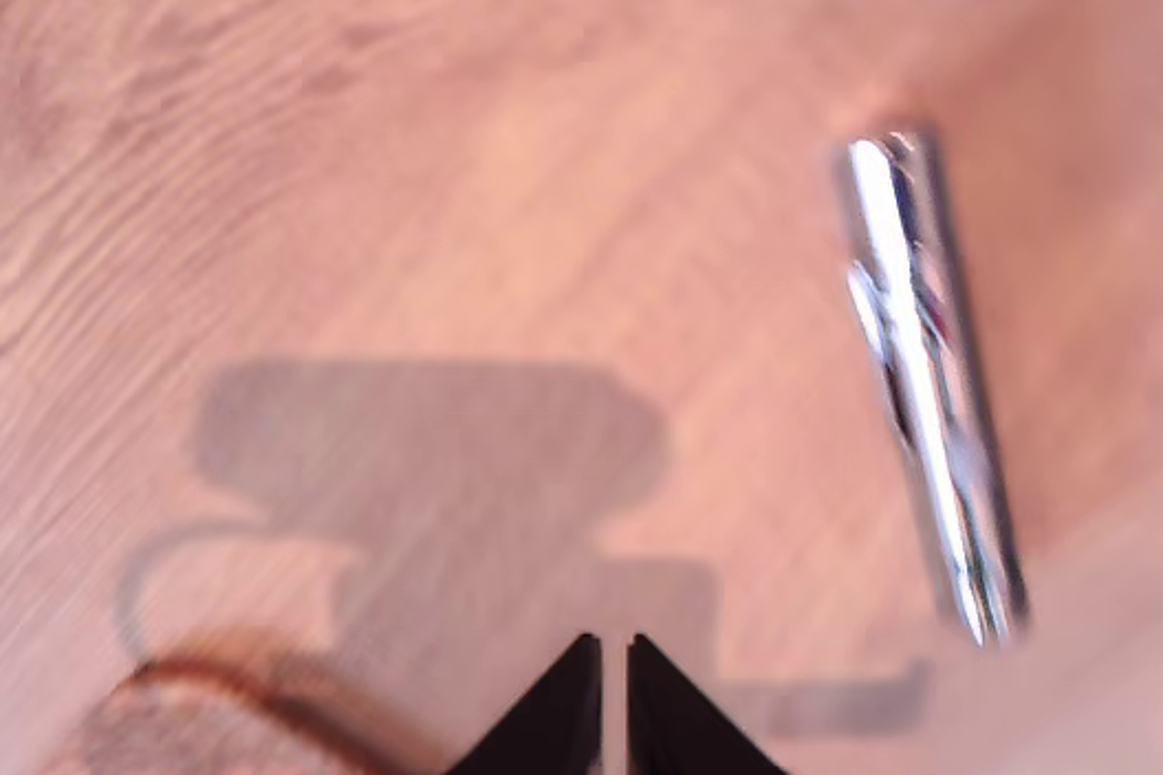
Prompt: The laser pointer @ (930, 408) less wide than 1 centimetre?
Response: no

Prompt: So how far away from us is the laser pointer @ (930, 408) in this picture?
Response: It's 21.0 centimetres away.

